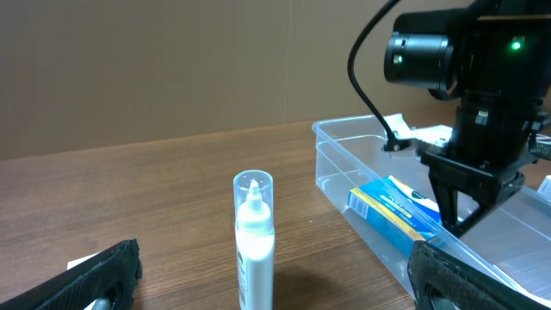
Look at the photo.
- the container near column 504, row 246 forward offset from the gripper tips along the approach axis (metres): 0.161
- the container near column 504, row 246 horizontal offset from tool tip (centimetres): 25.3 to the right
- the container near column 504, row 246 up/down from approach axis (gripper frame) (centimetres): 15.3 down
